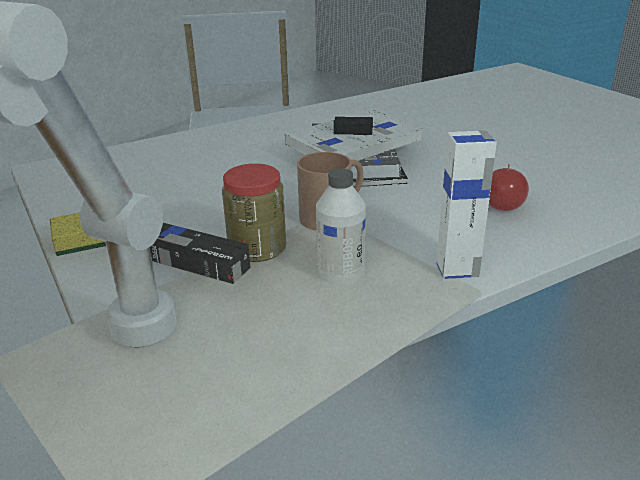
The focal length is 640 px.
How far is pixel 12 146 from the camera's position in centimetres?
313.7

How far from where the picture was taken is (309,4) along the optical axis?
15.201ft

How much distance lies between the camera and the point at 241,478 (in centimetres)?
164.0

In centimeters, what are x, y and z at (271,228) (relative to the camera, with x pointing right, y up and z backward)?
(-6.4, 1.5, -84.1)

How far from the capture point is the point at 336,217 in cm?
76.5

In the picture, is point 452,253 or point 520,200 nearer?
point 452,253

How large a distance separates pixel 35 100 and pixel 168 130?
11.256 ft

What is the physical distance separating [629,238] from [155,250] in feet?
2.170

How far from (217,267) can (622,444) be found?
1397 mm

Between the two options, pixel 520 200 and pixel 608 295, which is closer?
pixel 520 200

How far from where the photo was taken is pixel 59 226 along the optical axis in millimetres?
901

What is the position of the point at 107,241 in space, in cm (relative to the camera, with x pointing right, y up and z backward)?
(-22.2, -0.2, -66.6)

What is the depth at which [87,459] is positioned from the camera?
1.903 ft

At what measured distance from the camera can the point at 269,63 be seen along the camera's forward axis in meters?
2.680

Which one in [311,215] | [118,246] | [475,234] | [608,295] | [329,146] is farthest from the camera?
[608,295]

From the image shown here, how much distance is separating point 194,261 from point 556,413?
136.9 centimetres

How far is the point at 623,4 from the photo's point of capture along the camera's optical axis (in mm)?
2020
